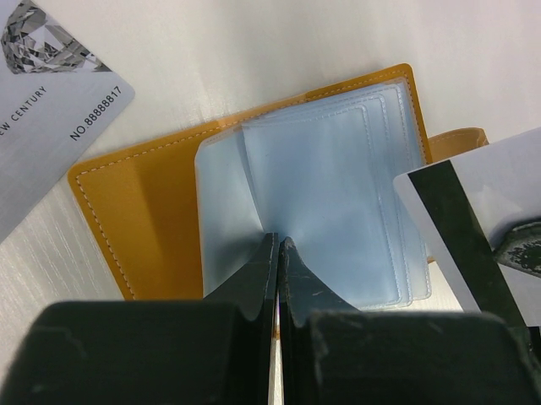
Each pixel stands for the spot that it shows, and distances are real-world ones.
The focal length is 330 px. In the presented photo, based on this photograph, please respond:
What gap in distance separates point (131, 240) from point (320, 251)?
0.08m

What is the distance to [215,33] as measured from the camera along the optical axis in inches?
5.30

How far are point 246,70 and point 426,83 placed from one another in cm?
11.4

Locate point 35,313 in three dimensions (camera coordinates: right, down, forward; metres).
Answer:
(-0.084, 0.039, 0.114)

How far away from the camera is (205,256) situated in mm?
134

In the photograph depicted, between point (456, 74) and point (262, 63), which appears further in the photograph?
point (456, 74)

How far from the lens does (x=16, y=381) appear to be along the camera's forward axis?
0.03m

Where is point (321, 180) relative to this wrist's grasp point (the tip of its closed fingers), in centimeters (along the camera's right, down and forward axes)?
(1.9, -2.9, -0.8)

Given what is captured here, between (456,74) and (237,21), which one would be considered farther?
(456,74)

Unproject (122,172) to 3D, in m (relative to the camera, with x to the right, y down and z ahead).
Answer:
(-0.057, -0.011, 0.123)

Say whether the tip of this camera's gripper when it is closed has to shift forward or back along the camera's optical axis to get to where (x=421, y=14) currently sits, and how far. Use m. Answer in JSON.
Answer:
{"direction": "forward", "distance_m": 0.037}

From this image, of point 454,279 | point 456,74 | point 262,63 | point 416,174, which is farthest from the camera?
point 456,74

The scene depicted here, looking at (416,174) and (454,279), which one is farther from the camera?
(454,279)

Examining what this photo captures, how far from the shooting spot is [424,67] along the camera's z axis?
0.625 feet

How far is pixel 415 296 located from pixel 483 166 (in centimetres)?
8.2

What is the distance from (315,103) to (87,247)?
0.11m

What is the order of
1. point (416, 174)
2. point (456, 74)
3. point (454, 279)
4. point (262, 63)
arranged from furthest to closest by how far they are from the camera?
point (456, 74) → point (262, 63) → point (454, 279) → point (416, 174)

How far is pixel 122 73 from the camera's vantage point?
120mm

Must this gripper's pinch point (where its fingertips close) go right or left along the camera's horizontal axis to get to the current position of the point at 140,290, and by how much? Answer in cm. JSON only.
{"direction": "left", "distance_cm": 5.4}

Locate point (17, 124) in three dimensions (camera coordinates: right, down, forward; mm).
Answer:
(-85, -26, 108)

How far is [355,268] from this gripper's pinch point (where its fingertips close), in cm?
3.7

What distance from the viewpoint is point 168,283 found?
0.438ft

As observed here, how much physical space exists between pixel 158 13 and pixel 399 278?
151 millimetres

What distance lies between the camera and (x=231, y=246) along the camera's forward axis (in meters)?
0.14

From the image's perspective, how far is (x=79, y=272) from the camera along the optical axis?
0.392ft

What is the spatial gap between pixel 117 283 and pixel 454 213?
12.3 cm

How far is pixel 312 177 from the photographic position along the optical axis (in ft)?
0.46
